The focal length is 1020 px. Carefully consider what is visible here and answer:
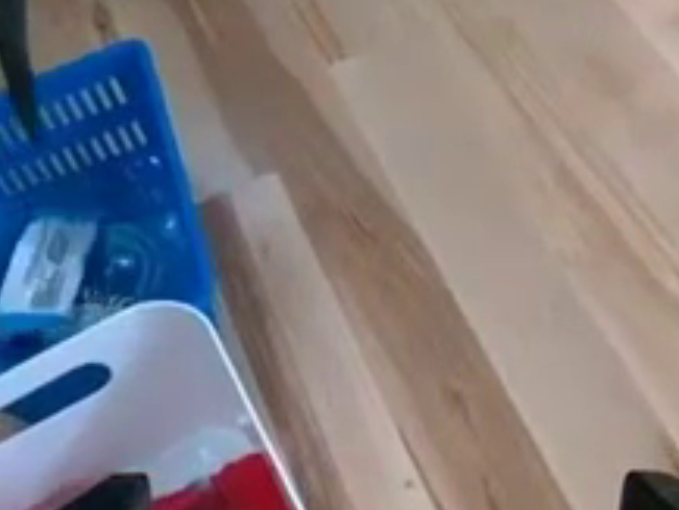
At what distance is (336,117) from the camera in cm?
48.8

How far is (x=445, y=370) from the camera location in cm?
39.9

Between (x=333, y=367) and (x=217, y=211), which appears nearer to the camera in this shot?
(x=333, y=367)

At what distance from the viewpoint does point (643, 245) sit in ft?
1.35

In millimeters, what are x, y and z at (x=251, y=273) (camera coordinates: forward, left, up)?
(445, 38, -9)

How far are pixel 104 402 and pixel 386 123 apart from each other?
0.19m

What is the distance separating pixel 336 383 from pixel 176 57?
21.7cm

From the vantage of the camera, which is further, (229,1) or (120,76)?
(229,1)

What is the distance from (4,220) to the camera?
47.9 centimetres

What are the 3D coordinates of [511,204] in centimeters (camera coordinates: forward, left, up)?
(43.8, -7.3, 2.1)

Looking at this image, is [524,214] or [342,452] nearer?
[342,452]

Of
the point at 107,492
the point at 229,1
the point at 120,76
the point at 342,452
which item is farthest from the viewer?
the point at 229,1

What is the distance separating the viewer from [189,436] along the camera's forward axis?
15.19 inches

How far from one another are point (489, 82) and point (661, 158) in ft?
0.29

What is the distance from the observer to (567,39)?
486 mm

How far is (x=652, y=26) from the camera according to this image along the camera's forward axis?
1.569 feet

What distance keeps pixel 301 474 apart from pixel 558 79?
0.22m

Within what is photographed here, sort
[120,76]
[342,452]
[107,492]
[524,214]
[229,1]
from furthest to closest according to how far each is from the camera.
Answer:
[229,1] → [120,76] → [524,214] → [342,452] → [107,492]

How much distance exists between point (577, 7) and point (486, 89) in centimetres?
6.2

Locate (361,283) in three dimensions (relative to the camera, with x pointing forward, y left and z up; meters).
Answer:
(0.431, -0.009, -0.012)

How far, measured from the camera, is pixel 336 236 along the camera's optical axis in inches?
17.63

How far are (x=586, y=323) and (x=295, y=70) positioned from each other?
0.20 meters

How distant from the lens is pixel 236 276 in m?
0.45
